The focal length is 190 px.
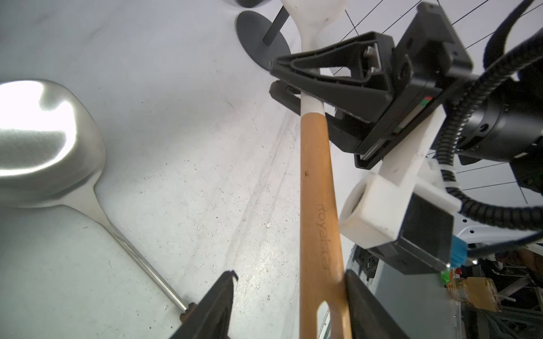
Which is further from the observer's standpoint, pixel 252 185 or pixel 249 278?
pixel 252 185

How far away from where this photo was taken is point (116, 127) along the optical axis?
8.68 inches

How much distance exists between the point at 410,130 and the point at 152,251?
0.268m

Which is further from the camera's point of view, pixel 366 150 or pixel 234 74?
pixel 234 74

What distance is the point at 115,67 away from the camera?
235mm

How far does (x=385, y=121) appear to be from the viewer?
0.125 m

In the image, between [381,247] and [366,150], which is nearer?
[381,247]

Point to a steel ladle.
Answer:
[44,132]

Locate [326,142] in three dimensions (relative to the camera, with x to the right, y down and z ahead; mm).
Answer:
(28, -16, 118)

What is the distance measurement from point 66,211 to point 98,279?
0.068m

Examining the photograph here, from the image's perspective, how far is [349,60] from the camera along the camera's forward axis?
14.7 centimetres

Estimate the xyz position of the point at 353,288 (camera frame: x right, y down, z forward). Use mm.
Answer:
(30, 47, 81)

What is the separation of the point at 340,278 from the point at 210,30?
1.331 ft

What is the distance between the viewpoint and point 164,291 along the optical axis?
0.686ft

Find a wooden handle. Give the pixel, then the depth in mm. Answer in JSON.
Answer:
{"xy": [318, 191], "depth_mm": 103}

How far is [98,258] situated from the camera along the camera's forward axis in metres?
0.186

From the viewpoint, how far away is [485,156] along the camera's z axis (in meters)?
0.151

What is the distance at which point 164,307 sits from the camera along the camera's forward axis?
206mm

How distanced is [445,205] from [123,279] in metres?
0.275
